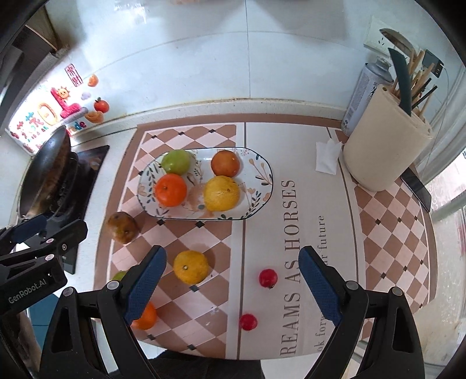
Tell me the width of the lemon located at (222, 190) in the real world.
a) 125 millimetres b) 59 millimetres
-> b
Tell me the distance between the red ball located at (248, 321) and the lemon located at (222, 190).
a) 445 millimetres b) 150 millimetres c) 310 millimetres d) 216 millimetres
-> d
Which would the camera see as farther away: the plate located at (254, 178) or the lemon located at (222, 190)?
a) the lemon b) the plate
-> b
